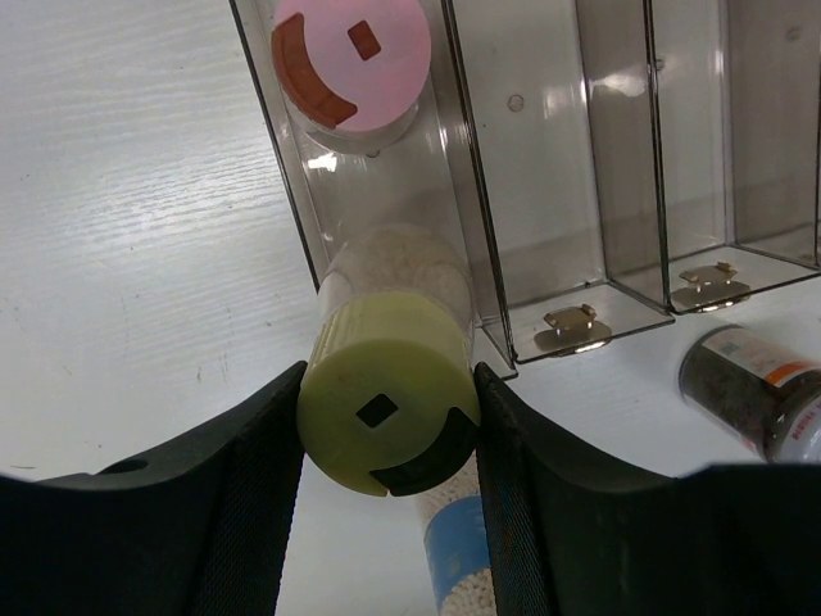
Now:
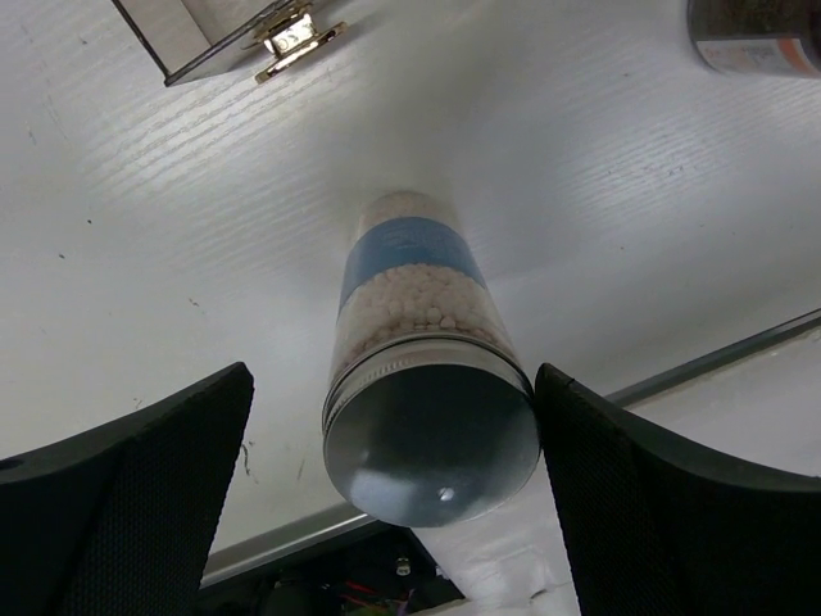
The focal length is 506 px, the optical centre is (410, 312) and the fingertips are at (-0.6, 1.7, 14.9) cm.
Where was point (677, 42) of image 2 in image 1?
[672, 388]
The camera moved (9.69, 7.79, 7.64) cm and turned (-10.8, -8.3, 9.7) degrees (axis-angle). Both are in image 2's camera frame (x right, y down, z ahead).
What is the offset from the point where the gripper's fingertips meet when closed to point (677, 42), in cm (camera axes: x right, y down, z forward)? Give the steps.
In image 1: (672, 388)
Lens distortion: small
Without the rotation = (672, 388) rotated by (10.8, 8.3, -9.7) degrees = (774, 239)
Shift in y = 239 - 42 = 197 px
Pixels from centre = 239 - 312 = -73 px
Depth = (focal length × move down - pixels from centre × move ahead) / shift = (506 × 7.79 - (-73) × 7.64) / 197 = (3941.74 - (-557.72)) / 197 = 4499.46 / 197 = 22.8 cm
Right of the camera ≈ 12.2 cm
Down from the camera ≈ -12.3 cm
From the fingertips = (right, down, depth) - fingertips = (12.2, -12.3, 22.8) - (-0.6, 1.7, 14.9) = (12.8, -14.0, 7.9) cm
Between the fingers? no
